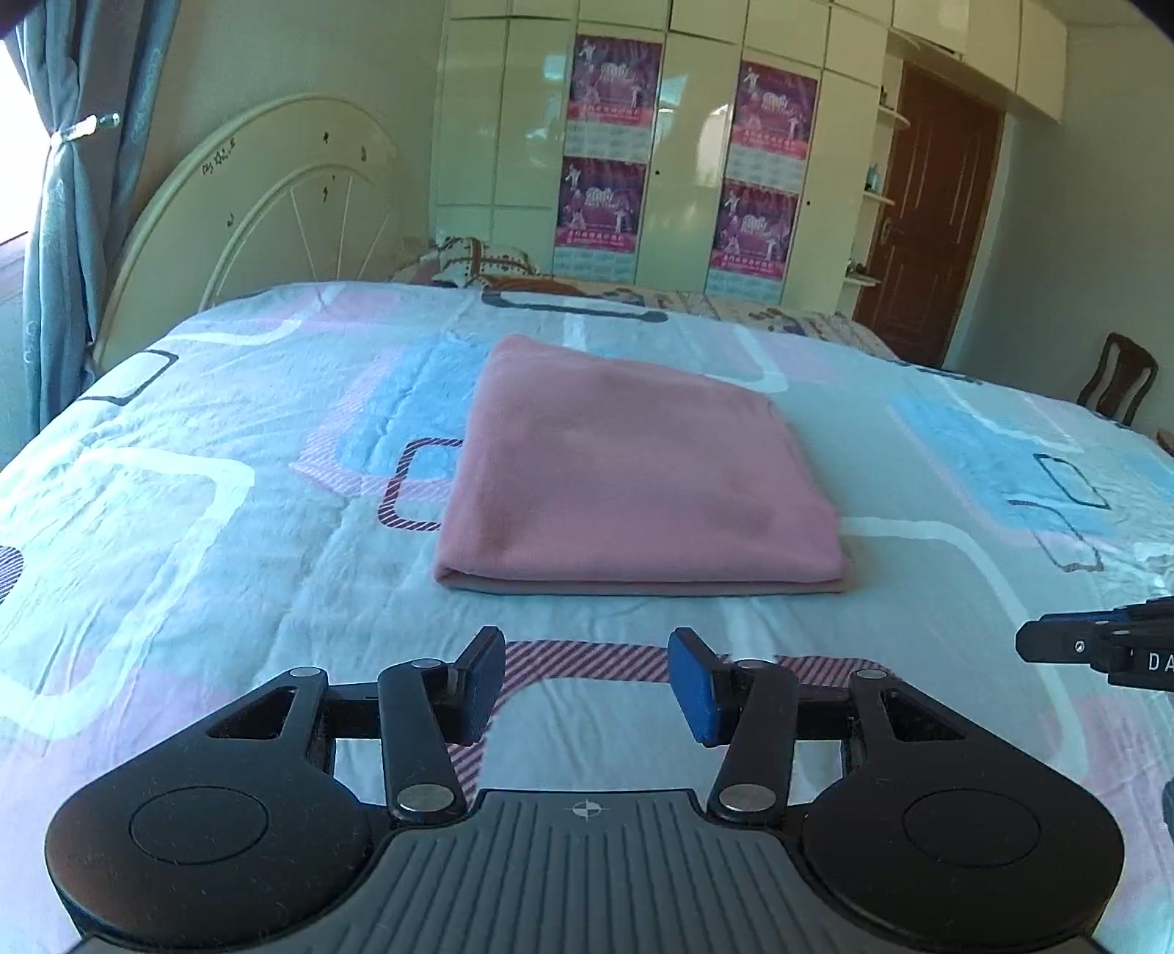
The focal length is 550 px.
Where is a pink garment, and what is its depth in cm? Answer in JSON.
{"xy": [630, 470], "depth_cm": 33.5}
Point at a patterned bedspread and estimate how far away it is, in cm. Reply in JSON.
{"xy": [220, 470], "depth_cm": 32.6}
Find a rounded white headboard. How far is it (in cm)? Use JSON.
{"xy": [257, 213], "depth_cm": 85.9}
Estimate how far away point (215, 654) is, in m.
0.217
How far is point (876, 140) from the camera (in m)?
2.230
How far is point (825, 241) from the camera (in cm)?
230.9
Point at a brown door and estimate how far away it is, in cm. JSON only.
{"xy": [932, 221], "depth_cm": 255.9}
